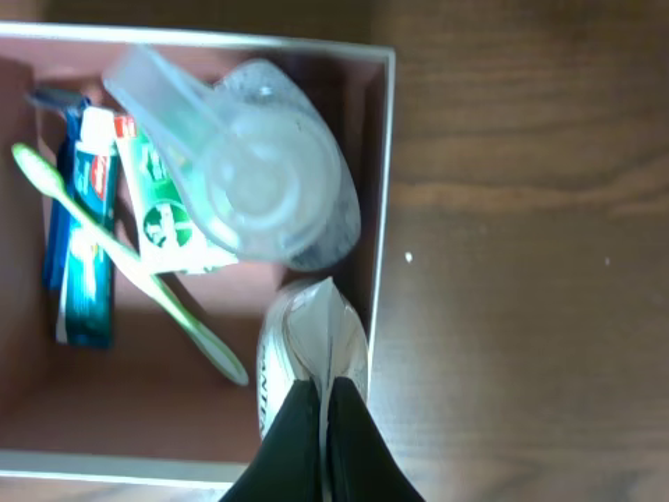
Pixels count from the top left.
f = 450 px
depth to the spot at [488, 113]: 26.3 cm
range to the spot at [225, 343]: 28.6 cm
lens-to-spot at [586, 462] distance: 31.8 cm
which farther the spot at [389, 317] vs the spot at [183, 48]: the spot at [389, 317]
